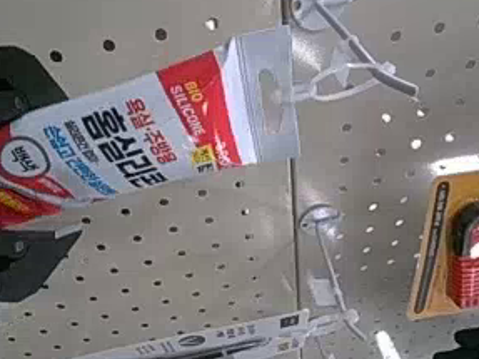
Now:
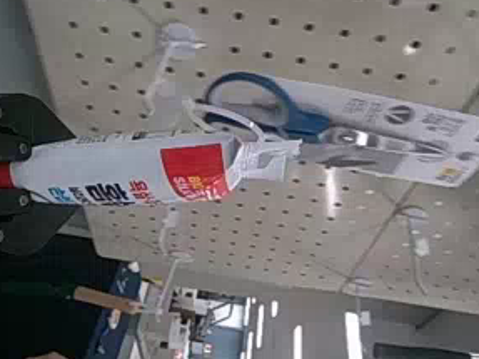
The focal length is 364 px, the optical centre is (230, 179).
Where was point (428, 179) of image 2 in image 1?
[273, 353]
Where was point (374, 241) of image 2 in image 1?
[301, 353]
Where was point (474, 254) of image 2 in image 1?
[399, 325]
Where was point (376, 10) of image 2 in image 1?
[154, 214]
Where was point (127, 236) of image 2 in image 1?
out of view
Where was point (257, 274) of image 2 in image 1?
out of view
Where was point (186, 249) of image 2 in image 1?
out of view
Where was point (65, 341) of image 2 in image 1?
out of view
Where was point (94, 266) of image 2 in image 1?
out of view
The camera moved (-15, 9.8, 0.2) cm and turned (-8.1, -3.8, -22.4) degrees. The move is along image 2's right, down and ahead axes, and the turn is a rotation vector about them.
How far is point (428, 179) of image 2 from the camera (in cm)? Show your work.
Same point in image 1: (273, 353)
Lens distortion: small
Corrected for the turn = (273, 353) rotated by (8.1, 3.8, 22.4) degrees = (237, 303)
Disparity in x = 237 - 428 = -191 px
Pixels from centre = 237 - 230 = 7 px
Depth = (focal length × move right - pixels from centre × move ahead) / disparity = (364 × (-15) - 7 × 0.2) / (-191) = (-5460 - 1.4) / (-191) = -5461.4 / (-191) = 28.6 cm
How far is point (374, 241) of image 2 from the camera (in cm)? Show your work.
Same point in image 1: (301, 353)
Lens distortion: small
Corrected for the turn = (301, 353) rotated by (8.1, 3.8, 22.4) degrees = (262, 313)
Disparity in x = 262 - 374 = -112 px
Pixels from centre = 262 - 230 = 32 px
Depth = (focal length × move right - pixels from centre × move ahead) / disparity = (364 × (-15) - 32 × 0.2) / (-112) = (-5460 - 6.4) / (-112) = -5466.4 / (-112) = 48.8 cm
